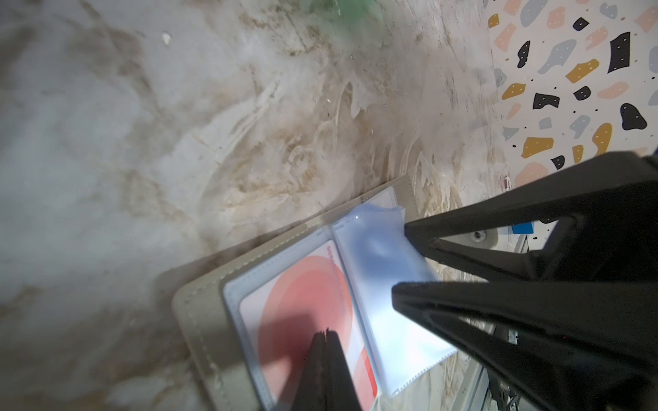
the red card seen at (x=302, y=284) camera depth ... 10 cm
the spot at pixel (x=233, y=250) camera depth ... 9 cm
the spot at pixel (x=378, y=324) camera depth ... 13 cm
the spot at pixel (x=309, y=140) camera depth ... 12 cm
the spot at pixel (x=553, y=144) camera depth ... 49 cm
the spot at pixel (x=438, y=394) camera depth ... 19 cm
